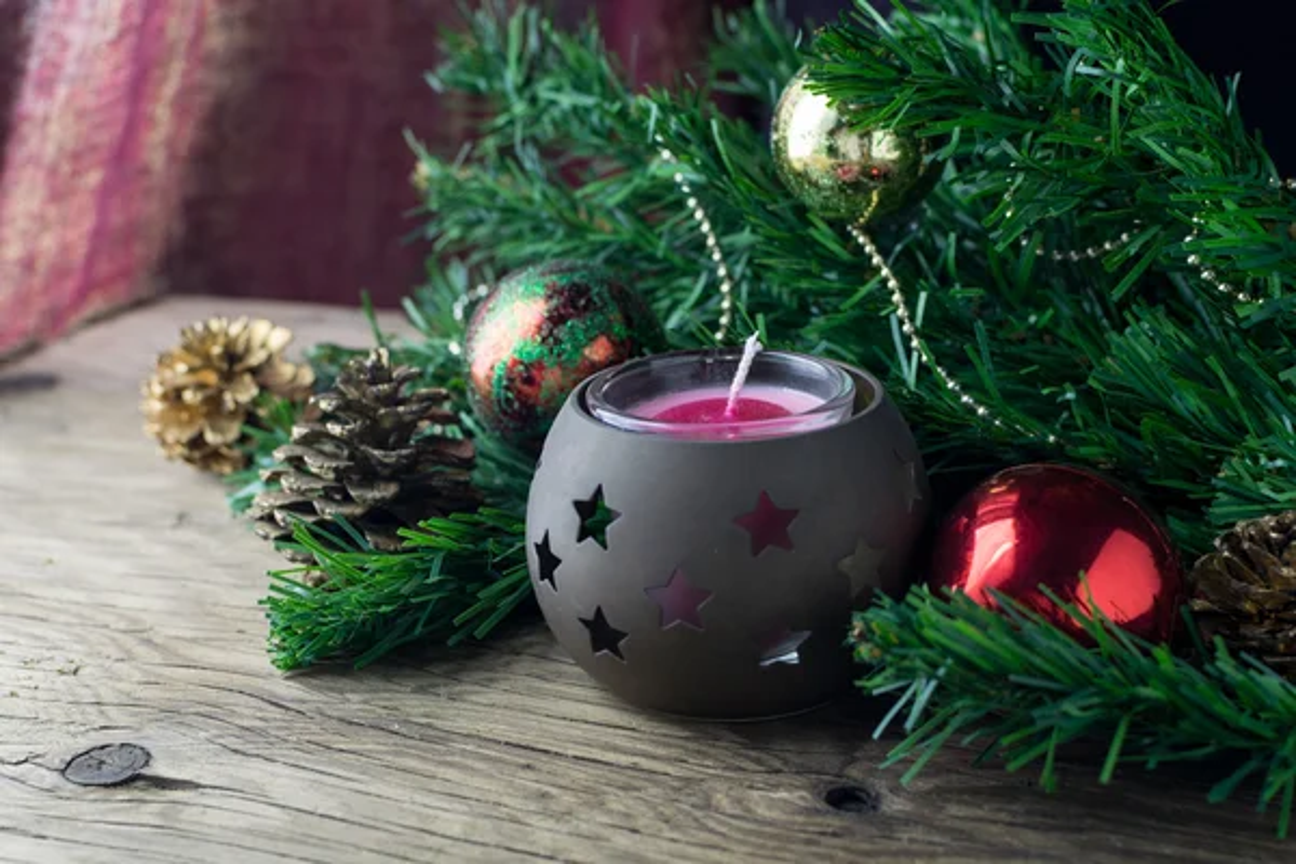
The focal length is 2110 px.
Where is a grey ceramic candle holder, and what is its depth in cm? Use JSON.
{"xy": [722, 554], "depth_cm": 48.3}
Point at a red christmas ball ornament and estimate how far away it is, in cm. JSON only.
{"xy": [1061, 549], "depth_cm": 49.3}
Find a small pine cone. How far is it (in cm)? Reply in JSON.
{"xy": [370, 459], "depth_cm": 57.6}
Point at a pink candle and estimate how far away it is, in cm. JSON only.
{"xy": [724, 396], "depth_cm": 53.4}
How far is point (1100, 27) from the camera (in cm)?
51.4
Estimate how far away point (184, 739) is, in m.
0.518
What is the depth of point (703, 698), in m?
0.501
